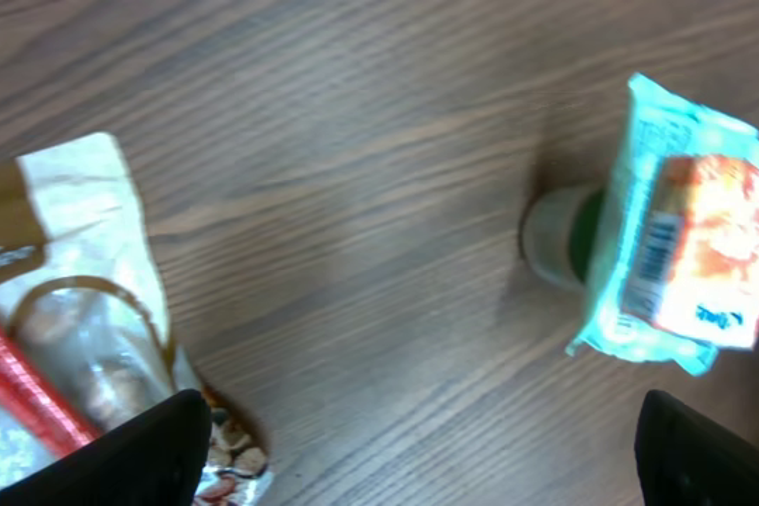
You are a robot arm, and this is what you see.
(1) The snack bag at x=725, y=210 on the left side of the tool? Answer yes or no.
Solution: No.
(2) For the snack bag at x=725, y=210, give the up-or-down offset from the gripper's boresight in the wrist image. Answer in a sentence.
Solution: In the wrist camera image, the vertical offset of the snack bag at x=725, y=210 from the gripper's pointing line is 0.6 centimeters up.
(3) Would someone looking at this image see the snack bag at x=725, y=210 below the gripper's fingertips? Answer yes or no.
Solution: No.
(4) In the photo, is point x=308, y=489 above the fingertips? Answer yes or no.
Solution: No.
